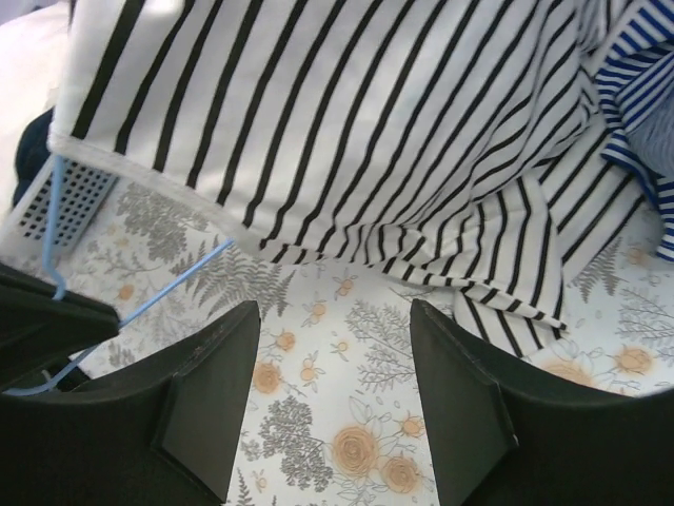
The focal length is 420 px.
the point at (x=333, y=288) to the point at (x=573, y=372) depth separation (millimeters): 86
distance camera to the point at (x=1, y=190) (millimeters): 457
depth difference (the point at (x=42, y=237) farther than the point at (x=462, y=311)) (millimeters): 127
